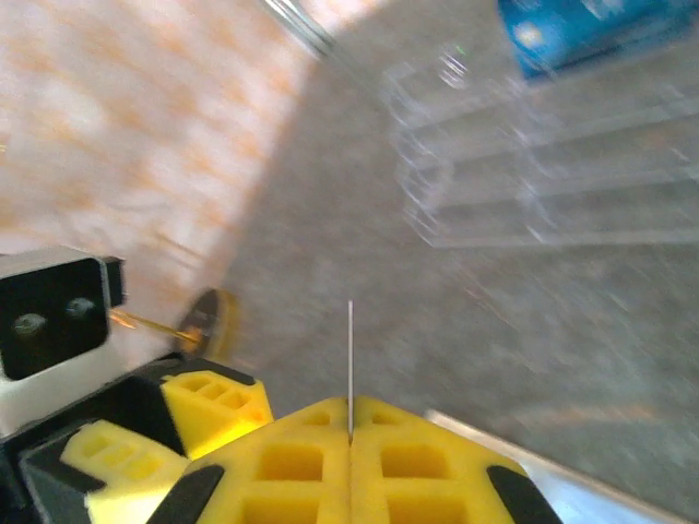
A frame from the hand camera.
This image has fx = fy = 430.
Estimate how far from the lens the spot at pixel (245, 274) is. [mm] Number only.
598
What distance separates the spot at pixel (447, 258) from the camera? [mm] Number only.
347
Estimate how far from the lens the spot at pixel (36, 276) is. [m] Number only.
0.155
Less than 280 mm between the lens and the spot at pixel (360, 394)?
no
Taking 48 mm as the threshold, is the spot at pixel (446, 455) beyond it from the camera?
yes
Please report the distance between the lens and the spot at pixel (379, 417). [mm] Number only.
81
